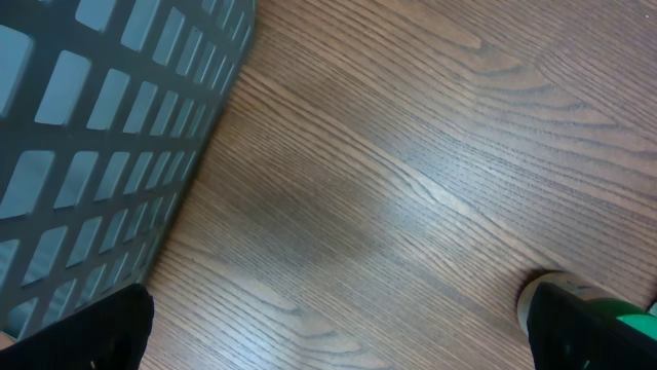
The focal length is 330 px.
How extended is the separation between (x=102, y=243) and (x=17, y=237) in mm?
64

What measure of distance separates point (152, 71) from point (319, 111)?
0.16 metres

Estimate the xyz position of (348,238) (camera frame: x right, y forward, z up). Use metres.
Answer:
(0.017, 0.300, -0.047)

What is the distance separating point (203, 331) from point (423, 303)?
0.681ft

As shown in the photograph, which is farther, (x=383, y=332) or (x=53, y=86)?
(x=383, y=332)

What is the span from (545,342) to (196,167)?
0.948ft

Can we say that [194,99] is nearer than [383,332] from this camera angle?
Yes

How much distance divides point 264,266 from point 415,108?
0.20 m

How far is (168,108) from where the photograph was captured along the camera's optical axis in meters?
0.19

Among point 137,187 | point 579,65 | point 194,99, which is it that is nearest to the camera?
point 137,187

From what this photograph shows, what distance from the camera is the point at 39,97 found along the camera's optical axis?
103 millimetres

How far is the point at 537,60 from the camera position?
27.9 cm

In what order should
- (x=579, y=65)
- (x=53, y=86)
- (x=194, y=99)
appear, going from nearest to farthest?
(x=53, y=86)
(x=194, y=99)
(x=579, y=65)

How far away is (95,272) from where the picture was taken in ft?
0.62

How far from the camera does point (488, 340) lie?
0.971 ft

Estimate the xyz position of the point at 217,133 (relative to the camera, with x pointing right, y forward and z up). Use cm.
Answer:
(-10.3, 30.3, 4.8)

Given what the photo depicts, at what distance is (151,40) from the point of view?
143mm

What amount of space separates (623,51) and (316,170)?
0.27 m

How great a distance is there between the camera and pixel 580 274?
0.941 feet

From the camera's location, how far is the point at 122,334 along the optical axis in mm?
81

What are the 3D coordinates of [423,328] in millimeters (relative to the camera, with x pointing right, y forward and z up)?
(84, 300, -128)

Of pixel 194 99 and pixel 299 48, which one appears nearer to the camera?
pixel 194 99

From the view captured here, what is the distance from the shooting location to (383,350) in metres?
0.30
